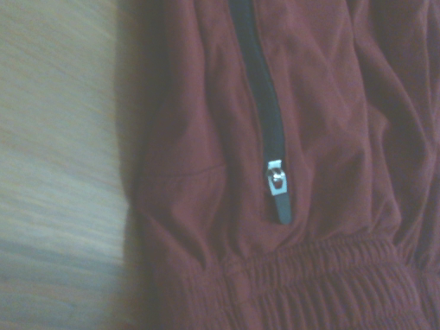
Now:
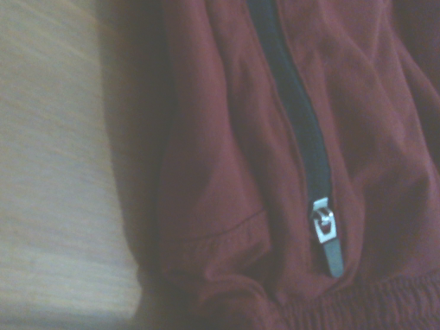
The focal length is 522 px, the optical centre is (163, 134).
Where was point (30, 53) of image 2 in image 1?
[76, 34]
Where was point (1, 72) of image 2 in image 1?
[55, 46]
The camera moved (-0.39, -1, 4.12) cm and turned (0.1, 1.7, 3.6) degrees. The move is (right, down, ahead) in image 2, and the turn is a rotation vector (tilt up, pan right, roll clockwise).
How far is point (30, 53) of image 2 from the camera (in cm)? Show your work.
Same point in image 1: (76, 34)
Lens distortion: small
With the camera's turn undone = (76, 34) rotated by (-0.1, -1.7, -3.6) degrees = (54, 41)
Disparity in x = 54 - 30 = 24 px
Pixels from centre = 54 - 163 = -109 px
Depth = (focal length * move right - pixels from centre * move ahead) / disparity = (522 * (-0.39) - (-109) * 4.12) / 24 = (-203.58 - (-449.08)) / 24 = 245.5 / 24 = 10.2 cm
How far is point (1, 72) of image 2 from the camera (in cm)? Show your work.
Same point in image 1: (55, 46)
Lens distortion: small
With the camera's turn undone = (55, 46) rotated by (-0.1, -1.7, -3.6) degrees = (33, 54)
Disparity in x = 33 - 1 = 32 px
Pixels from centre = 33 - 163 = -130 px
Depth = (focal length * move right - pixels from centre * move ahead) / disparity = (522 * (-0.39) - (-130) * 4.12) / 32 = (-203.58 - (-535.6)) / 32 = 332.02 / 32 = 10.4 cm
